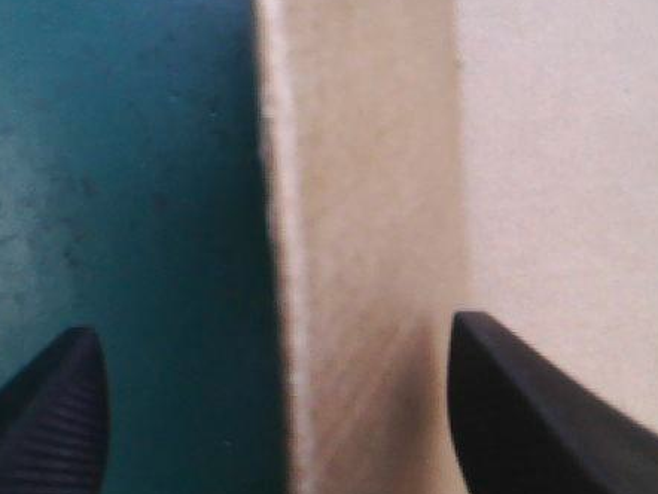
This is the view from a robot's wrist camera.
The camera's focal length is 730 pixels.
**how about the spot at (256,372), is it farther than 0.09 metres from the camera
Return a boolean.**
true

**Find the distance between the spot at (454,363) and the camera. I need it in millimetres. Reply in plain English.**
The spot at (454,363) appears at a camera distance of 117 millimetres.

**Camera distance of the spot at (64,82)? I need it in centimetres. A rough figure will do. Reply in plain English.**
The spot at (64,82) lies at roughly 17 centimetres from the camera.

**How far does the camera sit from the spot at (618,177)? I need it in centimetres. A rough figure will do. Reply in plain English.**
The spot at (618,177) has a depth from the camera of 18 centimetres.

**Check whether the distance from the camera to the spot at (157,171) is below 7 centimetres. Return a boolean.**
false

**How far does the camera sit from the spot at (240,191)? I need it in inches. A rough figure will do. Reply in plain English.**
The spot at (240,191) sits 7 inches from the camera.

